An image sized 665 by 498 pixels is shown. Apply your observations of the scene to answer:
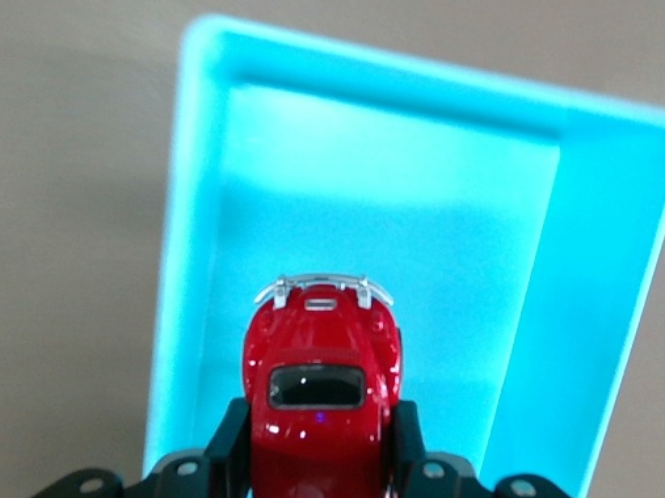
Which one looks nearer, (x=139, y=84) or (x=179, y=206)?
(x=179, y=206)

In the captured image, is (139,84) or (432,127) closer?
(139,84)

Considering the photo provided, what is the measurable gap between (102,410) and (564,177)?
34.0 cm

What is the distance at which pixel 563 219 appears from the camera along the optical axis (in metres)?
0.320

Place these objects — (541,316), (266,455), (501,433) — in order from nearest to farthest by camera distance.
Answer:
(266,455) < (541,316) < (501,433)

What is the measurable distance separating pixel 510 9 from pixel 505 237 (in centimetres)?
14.7

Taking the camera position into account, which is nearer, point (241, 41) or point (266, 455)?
point (266, 455)

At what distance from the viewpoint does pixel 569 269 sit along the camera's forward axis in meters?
0.306

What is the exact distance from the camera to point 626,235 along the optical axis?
262mm

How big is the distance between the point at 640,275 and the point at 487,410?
0.558ft

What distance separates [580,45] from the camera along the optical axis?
32.1 cm

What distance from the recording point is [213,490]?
4.55 inches

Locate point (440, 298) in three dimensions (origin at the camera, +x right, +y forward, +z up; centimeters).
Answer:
(7.5, 35.0, -3.4)

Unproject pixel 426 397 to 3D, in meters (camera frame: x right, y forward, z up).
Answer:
(0.069, 0.366, -0.108)

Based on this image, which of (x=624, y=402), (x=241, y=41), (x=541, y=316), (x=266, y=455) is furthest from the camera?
(x=624, y=402)

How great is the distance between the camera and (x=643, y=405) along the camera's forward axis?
39.2 cm

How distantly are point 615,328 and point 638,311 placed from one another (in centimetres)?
1.6

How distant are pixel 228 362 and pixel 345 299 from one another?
20.5cm

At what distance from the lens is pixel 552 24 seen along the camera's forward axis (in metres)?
0.316

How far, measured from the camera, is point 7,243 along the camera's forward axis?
31.1 cm

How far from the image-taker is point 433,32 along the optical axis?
31.0 cm

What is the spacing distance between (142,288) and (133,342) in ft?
0.121

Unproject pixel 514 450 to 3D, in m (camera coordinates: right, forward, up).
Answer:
(0.126, 0.343, -0.139)
